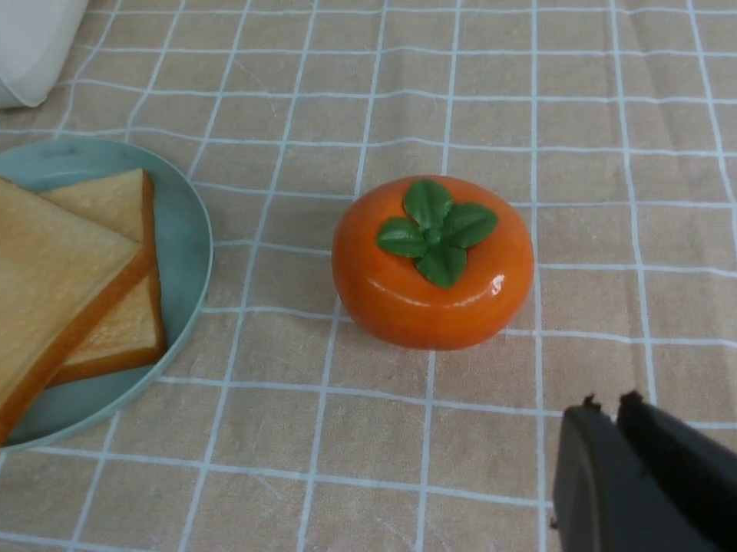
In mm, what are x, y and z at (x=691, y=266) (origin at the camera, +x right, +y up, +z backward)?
(155, 4, -345)

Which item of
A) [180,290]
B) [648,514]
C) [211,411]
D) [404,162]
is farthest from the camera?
[404,162]

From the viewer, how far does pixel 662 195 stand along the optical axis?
0.37 meters

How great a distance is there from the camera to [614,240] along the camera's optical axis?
0.36 meters

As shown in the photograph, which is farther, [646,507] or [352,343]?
[352,343]

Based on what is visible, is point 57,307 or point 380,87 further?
point 380,87

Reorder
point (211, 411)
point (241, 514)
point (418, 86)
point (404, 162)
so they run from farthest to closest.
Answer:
1. point (418, 86)
2. point (404, 162)
3. point (211, 411)
4. point (241, 514)

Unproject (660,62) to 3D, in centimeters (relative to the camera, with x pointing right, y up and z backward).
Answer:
(17.3, 12.7, -42.6)

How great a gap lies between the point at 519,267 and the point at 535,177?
106 mm

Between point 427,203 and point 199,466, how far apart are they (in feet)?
0.51

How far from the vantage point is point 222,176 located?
1.306 ft

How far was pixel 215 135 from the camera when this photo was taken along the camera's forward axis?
0.42m

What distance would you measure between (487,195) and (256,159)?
15.6 cm

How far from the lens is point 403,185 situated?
0.31 m

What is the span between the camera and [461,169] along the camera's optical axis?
0.39 meters

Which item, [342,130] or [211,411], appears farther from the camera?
[342,130]

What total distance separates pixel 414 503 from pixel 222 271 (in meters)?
0.15

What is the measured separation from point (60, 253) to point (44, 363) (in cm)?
5.7

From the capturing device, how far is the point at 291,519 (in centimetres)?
28.9

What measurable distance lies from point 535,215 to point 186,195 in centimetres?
18.6

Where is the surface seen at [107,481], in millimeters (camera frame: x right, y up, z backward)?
(-116, -91, -303)

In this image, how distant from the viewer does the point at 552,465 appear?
29.5cm

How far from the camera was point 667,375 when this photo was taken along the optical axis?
31.5cm
